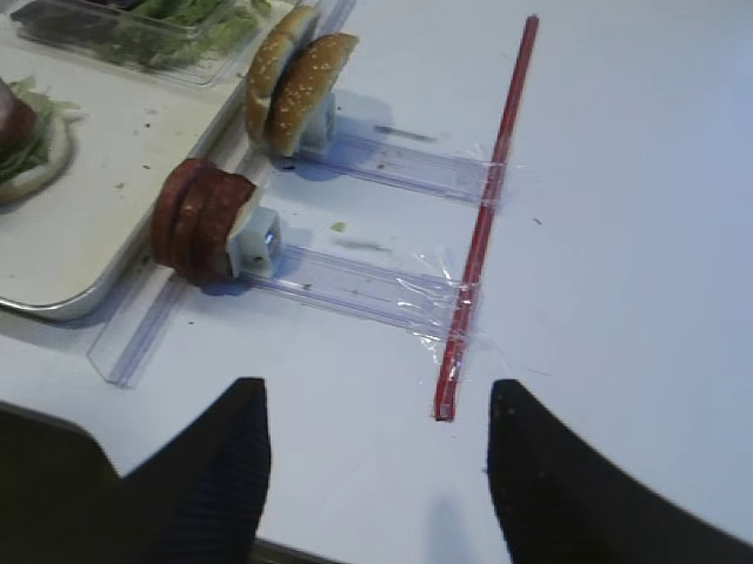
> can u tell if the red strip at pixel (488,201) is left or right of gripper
right
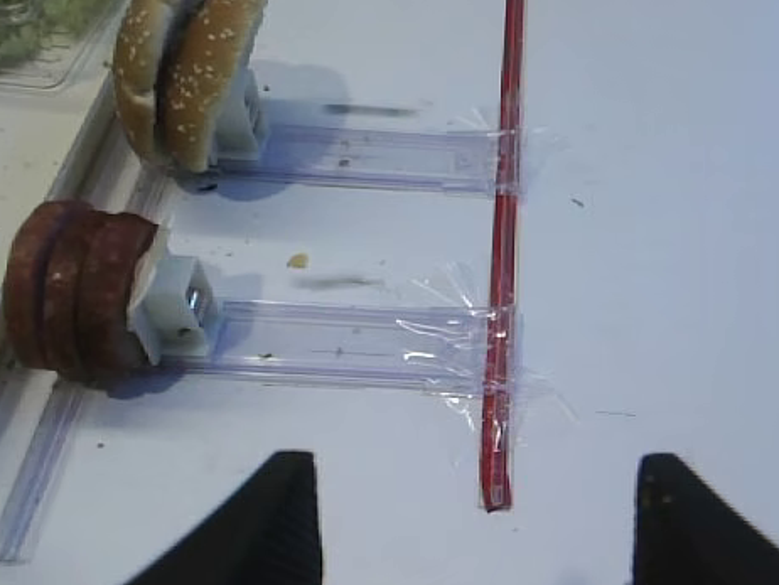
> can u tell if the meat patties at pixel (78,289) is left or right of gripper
left
